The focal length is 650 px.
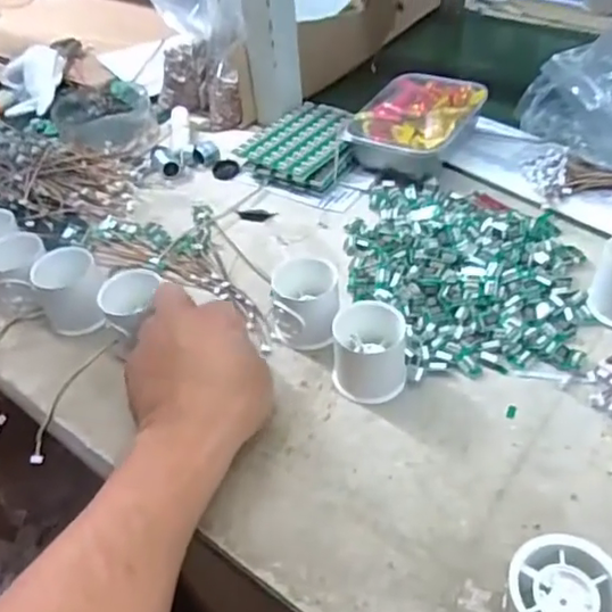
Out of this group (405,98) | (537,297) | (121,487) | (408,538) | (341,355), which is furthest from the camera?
(405,98)

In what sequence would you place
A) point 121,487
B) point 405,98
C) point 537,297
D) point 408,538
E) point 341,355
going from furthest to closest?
point 405,98, point 537,297, point 341,355, point 408,538, point 121,487

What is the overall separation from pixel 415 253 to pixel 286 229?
0.138 meters

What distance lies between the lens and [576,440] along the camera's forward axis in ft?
1.429

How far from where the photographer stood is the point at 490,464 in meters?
0.426

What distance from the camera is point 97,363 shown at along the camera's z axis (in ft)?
1.641

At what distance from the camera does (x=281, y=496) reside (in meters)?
0.426

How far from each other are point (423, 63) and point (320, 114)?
1.226 ft

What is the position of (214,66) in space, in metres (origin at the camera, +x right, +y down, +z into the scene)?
(-0.107, -0.280, 0.759)

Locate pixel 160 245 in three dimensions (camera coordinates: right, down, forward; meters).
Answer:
(-0.136, -0.057, 0.609)

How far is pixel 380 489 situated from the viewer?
42.0 cm

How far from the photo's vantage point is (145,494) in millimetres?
352

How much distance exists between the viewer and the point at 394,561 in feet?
1.267

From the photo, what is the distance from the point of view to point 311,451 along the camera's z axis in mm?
446

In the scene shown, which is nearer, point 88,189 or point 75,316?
point 75,316

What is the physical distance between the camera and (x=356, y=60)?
0.848 meters

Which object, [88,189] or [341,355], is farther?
[88,189]

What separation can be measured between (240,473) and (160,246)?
0.256 metres

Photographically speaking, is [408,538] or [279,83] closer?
[408,538]

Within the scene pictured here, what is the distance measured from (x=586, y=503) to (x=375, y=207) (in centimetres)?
32.8

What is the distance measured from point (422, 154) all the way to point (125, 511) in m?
0.434

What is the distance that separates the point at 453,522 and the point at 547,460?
3.19 inches

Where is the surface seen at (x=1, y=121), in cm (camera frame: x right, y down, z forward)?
(-38.6, -23.5, 82.5)
